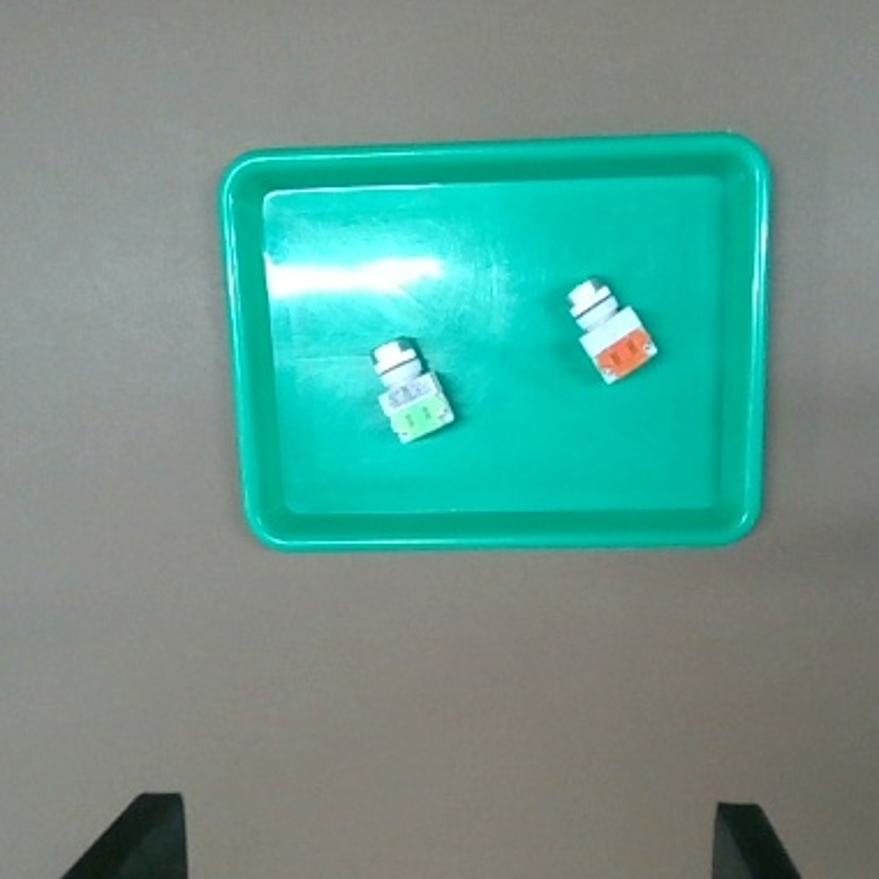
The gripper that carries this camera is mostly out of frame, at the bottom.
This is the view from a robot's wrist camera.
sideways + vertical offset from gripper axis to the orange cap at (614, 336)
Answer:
right by 0.076 m, up by 0.138 m
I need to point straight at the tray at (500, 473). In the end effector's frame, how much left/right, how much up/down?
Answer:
right by 0.005 m, up by 0.053 m
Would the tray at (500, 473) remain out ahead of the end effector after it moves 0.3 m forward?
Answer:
yes
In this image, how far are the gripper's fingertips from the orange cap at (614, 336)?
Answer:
0.431 m
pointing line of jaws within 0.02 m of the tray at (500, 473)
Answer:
no
